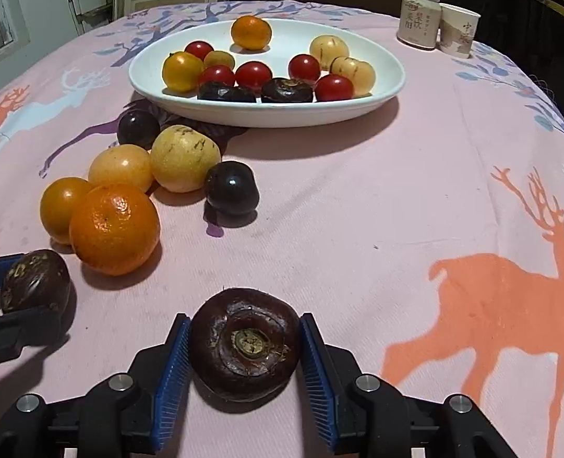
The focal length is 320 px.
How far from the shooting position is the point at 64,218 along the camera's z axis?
140mm

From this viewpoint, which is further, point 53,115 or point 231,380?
point 53,115

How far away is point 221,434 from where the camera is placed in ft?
0.344

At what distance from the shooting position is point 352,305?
144 mm

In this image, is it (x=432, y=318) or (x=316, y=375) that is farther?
(x=432, y=318)

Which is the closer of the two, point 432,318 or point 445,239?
point 432,318

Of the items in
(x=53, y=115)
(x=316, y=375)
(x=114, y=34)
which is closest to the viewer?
(x=316, y=375)

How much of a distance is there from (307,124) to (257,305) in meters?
0.143

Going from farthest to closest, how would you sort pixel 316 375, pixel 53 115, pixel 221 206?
pixel 53 115 → pixel 221 206 → pixel 316 375

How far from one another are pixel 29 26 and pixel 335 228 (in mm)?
1590

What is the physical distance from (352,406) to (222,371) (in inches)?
1.85

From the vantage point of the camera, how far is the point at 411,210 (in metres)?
0.185

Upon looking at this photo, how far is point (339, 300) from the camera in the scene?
14.6 cm

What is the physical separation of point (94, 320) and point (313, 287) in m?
0.109

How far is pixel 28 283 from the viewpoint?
0.356ft

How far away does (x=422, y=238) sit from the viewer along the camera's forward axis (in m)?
0.170

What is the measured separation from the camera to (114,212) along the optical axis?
0.428 ft

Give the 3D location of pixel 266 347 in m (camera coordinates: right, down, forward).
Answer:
(-0.005, 0.041, 0.106)

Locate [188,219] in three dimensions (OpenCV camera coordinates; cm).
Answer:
(-5.3, -0.5, 17.7)

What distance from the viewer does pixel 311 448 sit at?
4.02 inches

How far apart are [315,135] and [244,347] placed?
174 mm

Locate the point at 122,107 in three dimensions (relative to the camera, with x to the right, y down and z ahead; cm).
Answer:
(-15.0, -12.0, 26.6)

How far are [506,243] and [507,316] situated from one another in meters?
0.052
